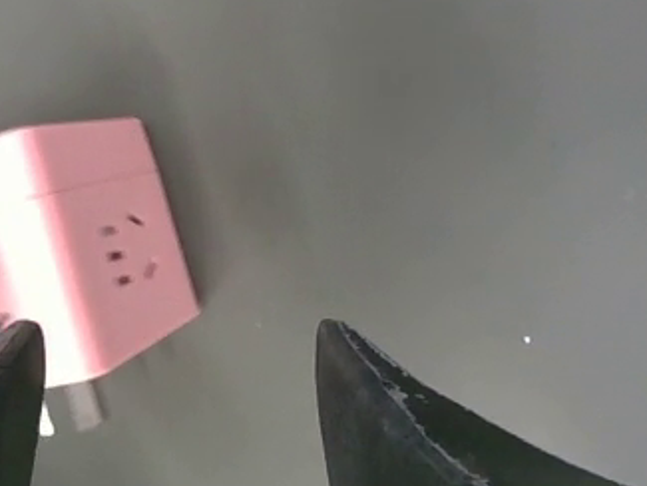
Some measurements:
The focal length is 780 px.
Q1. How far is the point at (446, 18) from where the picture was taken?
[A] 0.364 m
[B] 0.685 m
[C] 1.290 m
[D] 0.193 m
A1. D

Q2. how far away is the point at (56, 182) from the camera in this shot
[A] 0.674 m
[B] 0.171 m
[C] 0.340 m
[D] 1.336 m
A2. B

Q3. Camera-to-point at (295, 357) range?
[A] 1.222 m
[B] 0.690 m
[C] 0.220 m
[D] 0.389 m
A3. C

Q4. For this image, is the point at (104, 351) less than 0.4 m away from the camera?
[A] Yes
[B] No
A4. A

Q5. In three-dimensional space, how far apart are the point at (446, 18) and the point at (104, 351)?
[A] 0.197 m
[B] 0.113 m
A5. B

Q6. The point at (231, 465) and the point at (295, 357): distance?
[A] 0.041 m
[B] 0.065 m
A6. A

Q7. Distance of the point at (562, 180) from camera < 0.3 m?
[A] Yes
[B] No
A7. A

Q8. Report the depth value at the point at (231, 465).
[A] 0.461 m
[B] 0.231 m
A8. B

